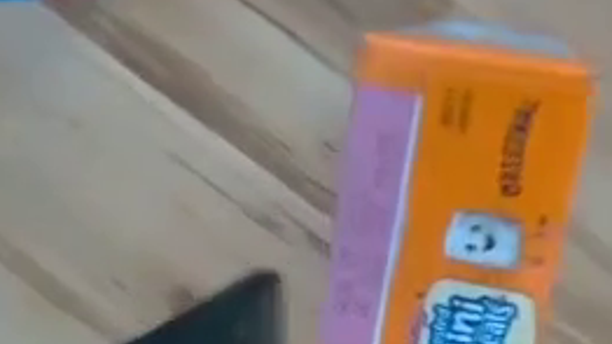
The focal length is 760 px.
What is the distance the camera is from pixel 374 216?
142 millimetres

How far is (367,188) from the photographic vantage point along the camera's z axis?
14.2 centimetres

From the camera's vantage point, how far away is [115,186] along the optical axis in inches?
11.69

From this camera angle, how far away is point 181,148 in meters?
0.286

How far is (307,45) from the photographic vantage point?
26.5cm

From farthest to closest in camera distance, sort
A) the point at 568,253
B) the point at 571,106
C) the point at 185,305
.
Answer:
1. the point at 185,305
2. the point at 568,253
3. the point at 571,106

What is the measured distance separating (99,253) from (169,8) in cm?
9.9

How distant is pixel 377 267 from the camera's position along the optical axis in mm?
144

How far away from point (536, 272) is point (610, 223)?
0.422 ft

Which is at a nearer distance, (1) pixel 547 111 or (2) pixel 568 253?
(1) pixel 547 111

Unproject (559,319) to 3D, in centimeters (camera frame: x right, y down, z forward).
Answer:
(9.1, 5.3, 26.1)

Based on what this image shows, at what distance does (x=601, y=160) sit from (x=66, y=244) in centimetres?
20.4

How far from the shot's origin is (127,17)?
28.1cm

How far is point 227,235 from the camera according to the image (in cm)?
28.9

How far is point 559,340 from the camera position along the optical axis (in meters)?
0.263

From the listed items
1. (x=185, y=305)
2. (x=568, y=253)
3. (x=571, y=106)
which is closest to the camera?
(x=571, y=106)

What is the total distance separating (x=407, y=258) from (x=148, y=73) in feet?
0.552

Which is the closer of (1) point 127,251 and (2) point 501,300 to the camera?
(2) point 501,300

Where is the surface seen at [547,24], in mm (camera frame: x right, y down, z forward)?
(80, -49, 241)

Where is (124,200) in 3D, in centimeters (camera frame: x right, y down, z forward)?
(-6.6, 1.0, 29.7)

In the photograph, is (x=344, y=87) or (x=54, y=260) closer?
(x=344, y=87)

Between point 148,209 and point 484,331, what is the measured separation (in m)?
0.180
